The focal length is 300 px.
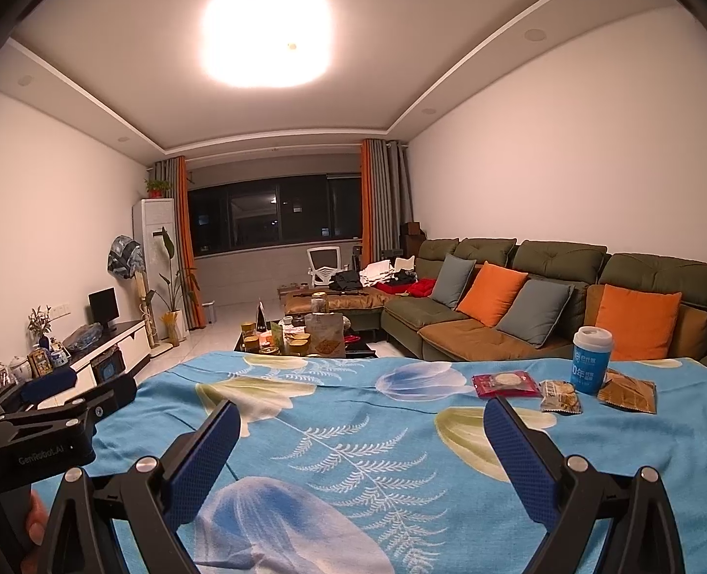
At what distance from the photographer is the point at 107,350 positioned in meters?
1.756

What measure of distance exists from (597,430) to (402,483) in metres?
0.213

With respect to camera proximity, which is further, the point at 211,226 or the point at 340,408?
the point at 211,226

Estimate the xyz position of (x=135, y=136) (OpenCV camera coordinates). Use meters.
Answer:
(-2.324, -1.694, 2.281)

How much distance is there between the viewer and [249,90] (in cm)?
223.5

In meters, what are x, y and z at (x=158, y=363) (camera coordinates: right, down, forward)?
(-1.918, 0.693, 2.411)

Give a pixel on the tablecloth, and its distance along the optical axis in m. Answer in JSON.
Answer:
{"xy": [358, 450], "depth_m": 0.247}

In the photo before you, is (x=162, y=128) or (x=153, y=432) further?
(x=162, y=128)

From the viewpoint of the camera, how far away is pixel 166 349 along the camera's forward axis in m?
2.749

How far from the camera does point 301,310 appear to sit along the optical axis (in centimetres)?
226.6

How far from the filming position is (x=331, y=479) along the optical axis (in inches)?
8.25

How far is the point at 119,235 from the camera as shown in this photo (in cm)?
259.2

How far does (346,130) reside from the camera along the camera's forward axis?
352.6cm

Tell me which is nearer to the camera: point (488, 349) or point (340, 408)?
point (340, 408)

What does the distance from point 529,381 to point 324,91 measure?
9.876ft

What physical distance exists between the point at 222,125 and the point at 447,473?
3.706 m

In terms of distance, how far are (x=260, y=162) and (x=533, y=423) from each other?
198.44 inches

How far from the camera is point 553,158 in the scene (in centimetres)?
155.0
